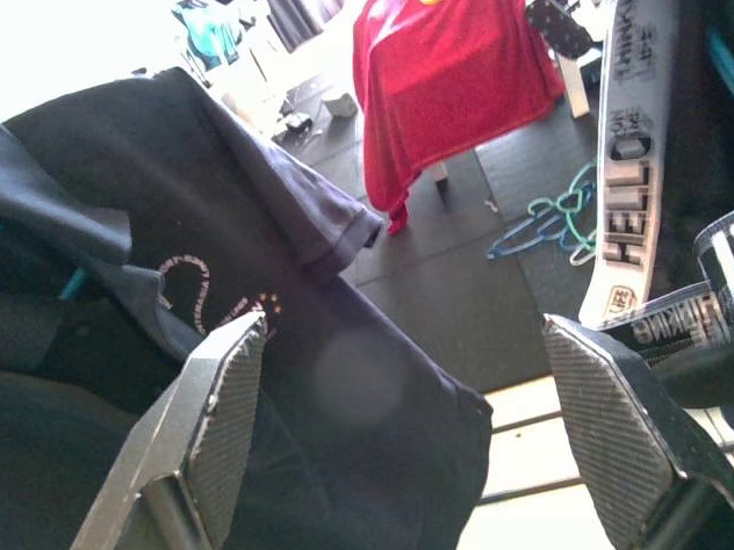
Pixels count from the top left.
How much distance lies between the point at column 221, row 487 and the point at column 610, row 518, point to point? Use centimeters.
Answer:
~6.7 cm
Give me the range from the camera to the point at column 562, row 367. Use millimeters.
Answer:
Approximately 104 mm.
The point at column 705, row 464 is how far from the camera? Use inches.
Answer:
2.6 in or so.
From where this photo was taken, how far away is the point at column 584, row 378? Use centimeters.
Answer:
About 9.2 cm from the camera.
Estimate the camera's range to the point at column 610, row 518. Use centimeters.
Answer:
Depth: 8.3 cm.
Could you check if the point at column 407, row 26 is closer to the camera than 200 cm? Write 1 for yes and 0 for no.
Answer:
1
